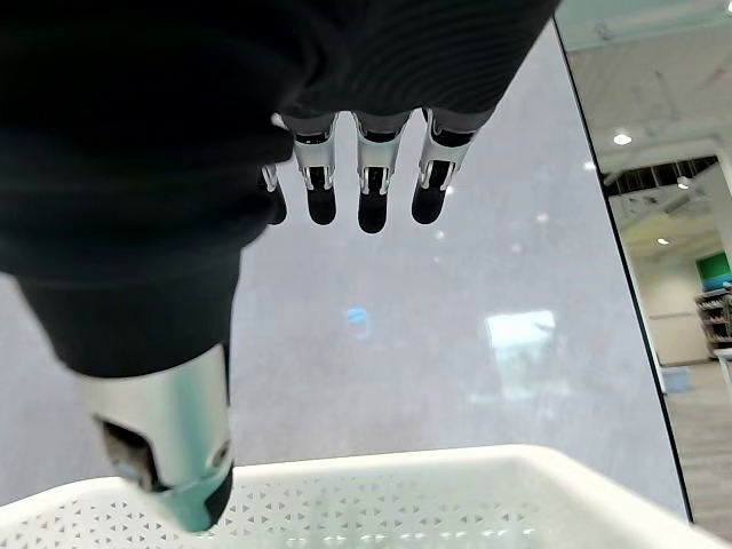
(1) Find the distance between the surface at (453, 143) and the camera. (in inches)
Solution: It's about 5.4 in away.
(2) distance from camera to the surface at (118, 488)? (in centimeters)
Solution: 30.6 cm.
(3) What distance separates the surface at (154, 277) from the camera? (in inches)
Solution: Depth: 2.0 in.
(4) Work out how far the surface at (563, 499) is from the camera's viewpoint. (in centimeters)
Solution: The camera is 23.0 cm from the surface at (563, 499).
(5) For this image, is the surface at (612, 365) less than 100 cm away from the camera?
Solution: yep
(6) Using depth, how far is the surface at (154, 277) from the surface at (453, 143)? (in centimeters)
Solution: I'd say 12.3 cm.
